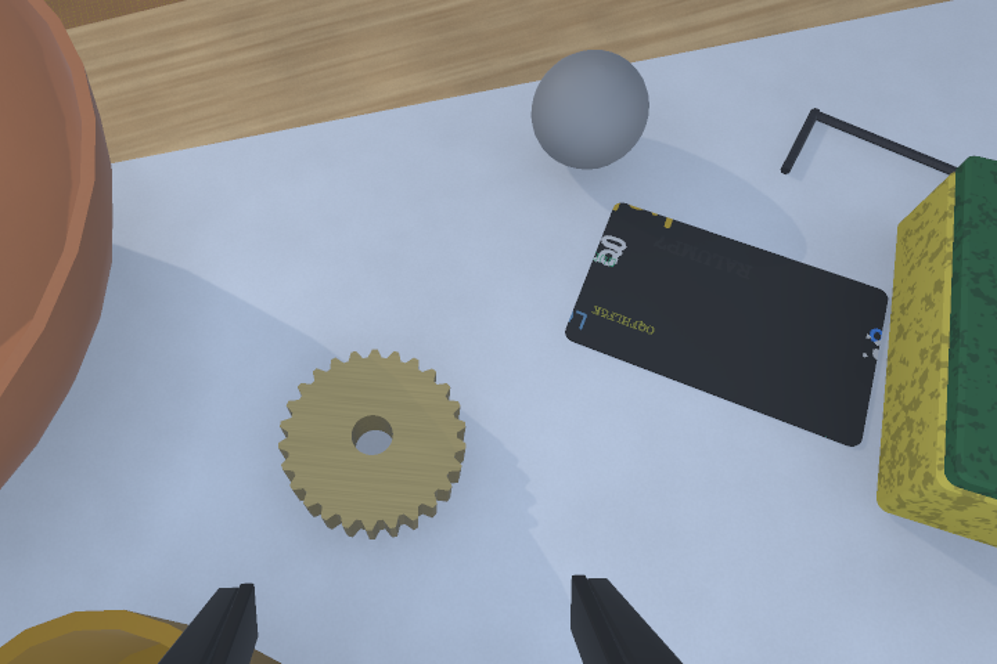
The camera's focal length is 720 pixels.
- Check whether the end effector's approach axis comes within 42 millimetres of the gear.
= Yes
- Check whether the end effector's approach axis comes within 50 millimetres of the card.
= No
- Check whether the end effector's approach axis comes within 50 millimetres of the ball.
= No
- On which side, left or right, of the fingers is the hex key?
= right
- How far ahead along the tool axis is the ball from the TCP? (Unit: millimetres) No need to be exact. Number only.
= 135
